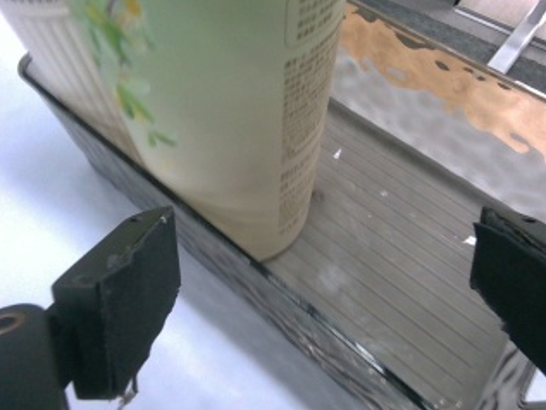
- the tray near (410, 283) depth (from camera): 20.2 cm
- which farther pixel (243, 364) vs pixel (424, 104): Pixel (424, 104)
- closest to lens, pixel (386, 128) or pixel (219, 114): Pixel (219, 114)
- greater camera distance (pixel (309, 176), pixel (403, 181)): Pixel (403, 181)
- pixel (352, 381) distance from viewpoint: 15.1 cm
